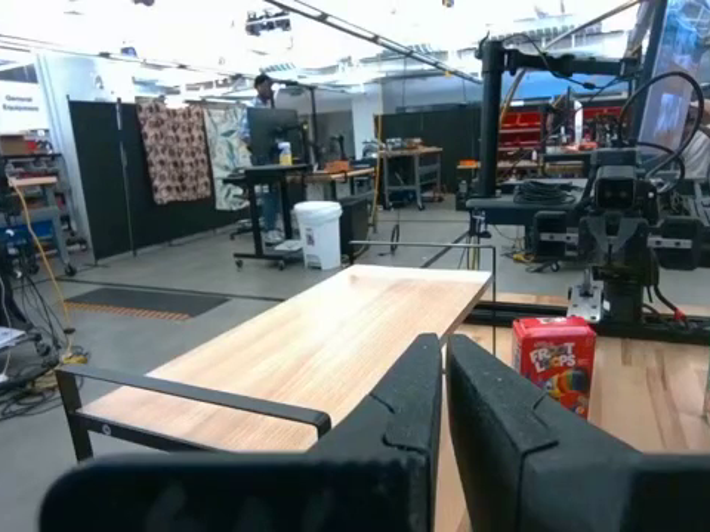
### Which is the more distant of point (x=2, y=271) and point (x=565, y=282)?
Point (x=565, y=282)

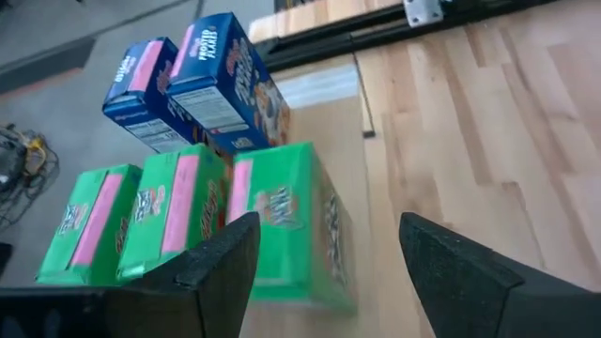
### Which is the more distant of point (x=488, y=55) and point (x=168, y=19)?
Point (x=168, y=19)

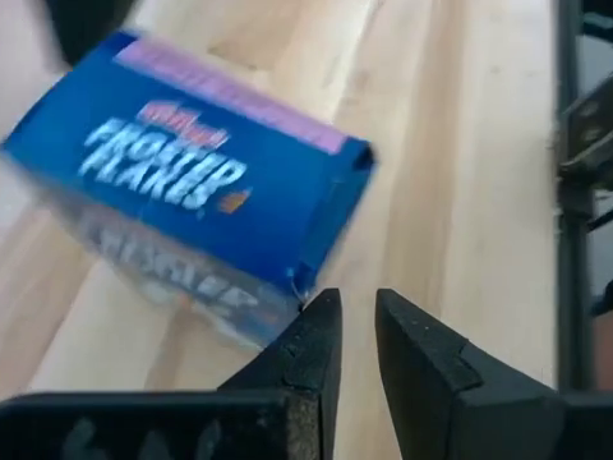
### Which is the more distant of point (x=64, y=189) and point (x=494, y=350)?
Point (x=494, y=350)

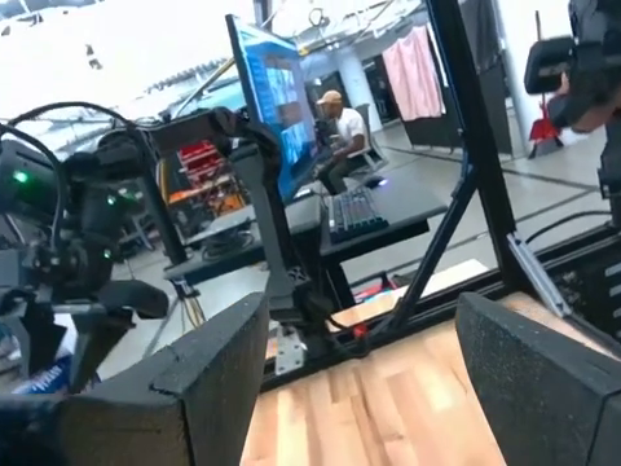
### Which is the more distant of point (x=307, y=434) and point (x=317, y=31)?
Point (x=317, y=31)

